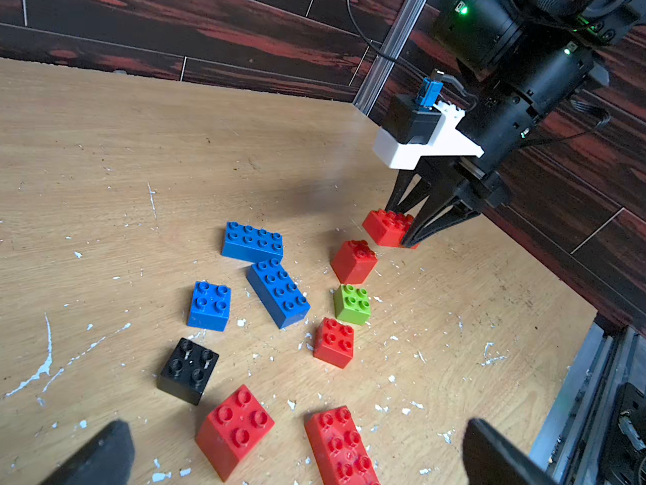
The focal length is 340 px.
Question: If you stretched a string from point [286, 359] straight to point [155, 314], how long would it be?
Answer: approx. 11.7cm

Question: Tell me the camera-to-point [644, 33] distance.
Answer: approx. 59.2cm

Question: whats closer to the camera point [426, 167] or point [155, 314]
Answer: point [155, 314]

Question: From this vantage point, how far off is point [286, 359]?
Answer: approx. 29.6cm

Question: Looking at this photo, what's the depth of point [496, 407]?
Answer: approx. 37.8cm

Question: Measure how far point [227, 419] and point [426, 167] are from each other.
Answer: approx. 26.3cm

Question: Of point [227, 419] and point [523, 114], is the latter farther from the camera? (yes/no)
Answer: yes

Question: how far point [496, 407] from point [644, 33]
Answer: approx. 60.9cm

